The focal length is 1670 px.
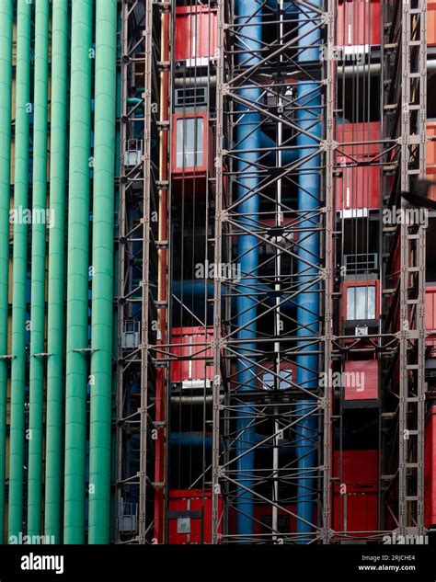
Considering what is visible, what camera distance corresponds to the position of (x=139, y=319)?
5784 centimetres

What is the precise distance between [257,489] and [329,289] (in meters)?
8.00

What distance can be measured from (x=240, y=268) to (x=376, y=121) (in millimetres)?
8175

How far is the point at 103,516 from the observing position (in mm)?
53375

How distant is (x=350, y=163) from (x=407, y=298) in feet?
23.4

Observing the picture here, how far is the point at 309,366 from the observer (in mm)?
55281

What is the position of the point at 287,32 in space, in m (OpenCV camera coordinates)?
(2.48, -9.22, 59.44)

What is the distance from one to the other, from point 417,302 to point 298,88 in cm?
1079

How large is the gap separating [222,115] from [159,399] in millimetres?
9662

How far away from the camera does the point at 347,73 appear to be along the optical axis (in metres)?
58.5

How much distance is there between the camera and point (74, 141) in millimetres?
56844

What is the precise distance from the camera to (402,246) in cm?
5209

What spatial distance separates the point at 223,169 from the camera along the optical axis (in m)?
56.5

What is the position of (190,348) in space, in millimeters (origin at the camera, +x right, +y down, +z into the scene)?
(-906, 1936, 55656)

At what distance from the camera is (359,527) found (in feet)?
176

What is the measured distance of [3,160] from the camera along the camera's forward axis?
5775 cm

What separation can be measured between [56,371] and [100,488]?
13.8 ft

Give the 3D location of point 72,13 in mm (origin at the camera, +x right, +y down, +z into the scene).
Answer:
(-5086, -9691, 58125)
